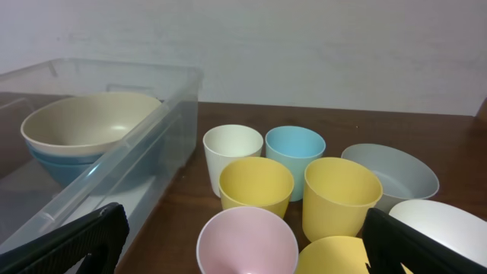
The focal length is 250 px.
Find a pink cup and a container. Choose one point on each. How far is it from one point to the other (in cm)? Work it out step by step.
Pink cup: pixel (247, 243), depth ≈ 23.0 cm
Container: pixel (166, 145), depth ≈ 30.2 cm
Difference across the image ≈ 13.2 cm
Depth difference = 30.2 − 23.0 = 7.2 cm
Distance = √(difference across the image² + depth difference²) = √(13.2² + 7.2²) = 15.0 cm
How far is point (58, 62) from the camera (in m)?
0.407
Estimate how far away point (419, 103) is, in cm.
58.3
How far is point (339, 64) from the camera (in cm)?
54.9
